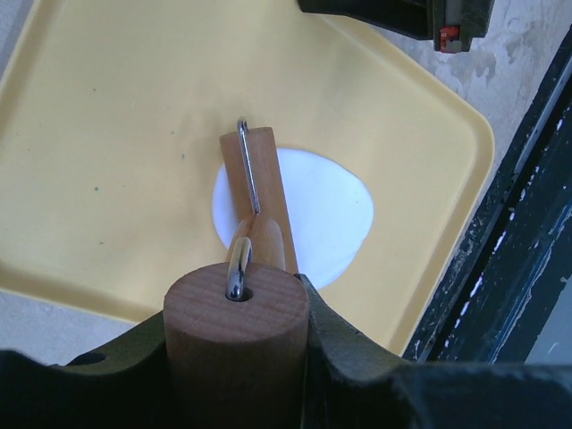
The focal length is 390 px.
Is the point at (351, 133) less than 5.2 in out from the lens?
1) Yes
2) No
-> 2
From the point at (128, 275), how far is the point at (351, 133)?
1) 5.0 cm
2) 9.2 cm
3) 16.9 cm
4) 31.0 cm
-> 3
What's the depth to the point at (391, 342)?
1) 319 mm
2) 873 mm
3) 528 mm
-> 1
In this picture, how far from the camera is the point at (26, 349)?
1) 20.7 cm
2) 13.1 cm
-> 1
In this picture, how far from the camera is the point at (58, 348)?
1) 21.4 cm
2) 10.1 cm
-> 1
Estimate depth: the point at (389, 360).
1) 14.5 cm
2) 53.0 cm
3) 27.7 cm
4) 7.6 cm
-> 4
